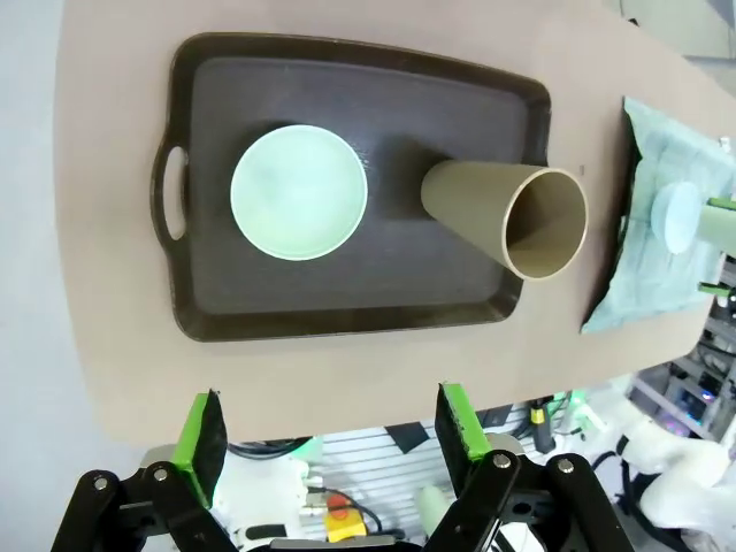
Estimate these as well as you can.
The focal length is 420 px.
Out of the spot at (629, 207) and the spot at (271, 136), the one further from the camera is the spot at (629, 207).
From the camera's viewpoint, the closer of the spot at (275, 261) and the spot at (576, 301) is the spot at (275, 261).
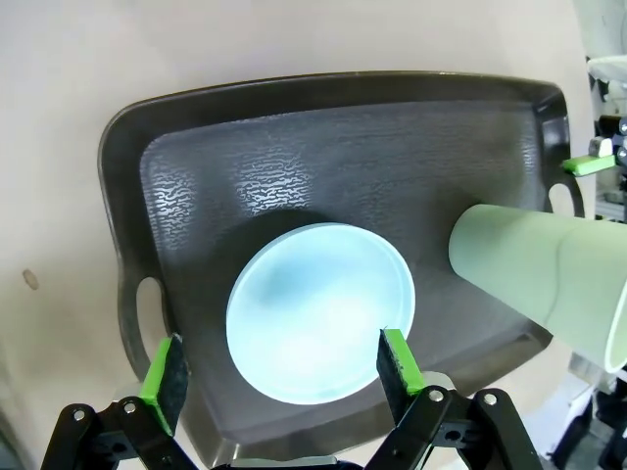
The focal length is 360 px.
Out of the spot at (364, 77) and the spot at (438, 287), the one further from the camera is the spot at (438, 287).
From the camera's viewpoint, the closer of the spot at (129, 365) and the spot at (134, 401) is the spot at (134, 401).
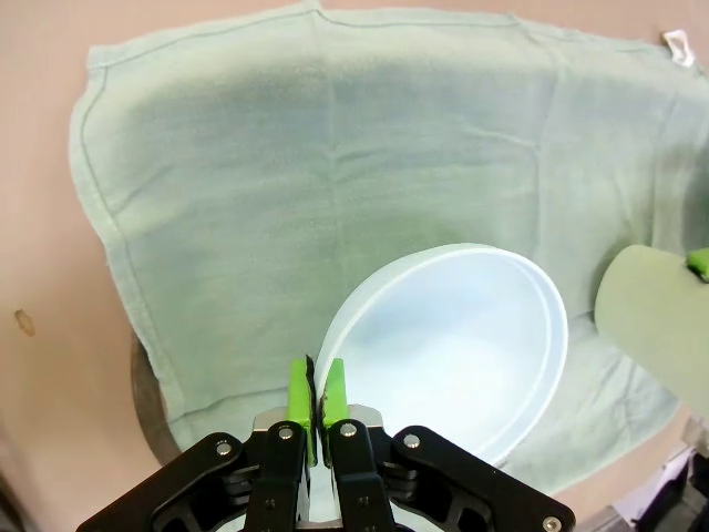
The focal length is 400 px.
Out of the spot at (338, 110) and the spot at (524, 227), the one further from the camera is the spot at (524, 227).
